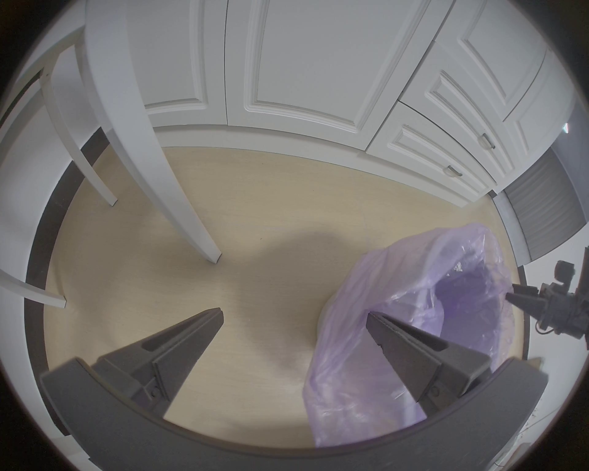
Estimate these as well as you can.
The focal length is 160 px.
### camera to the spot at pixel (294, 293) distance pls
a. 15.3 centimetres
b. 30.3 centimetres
b

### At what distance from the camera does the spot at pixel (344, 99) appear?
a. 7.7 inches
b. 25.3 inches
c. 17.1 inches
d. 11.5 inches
d

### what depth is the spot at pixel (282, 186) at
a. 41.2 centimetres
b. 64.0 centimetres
a

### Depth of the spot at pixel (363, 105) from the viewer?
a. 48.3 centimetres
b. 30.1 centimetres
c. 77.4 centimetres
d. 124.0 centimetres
b

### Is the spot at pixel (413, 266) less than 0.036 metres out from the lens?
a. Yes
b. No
b

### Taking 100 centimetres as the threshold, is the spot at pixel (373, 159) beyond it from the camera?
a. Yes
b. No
b

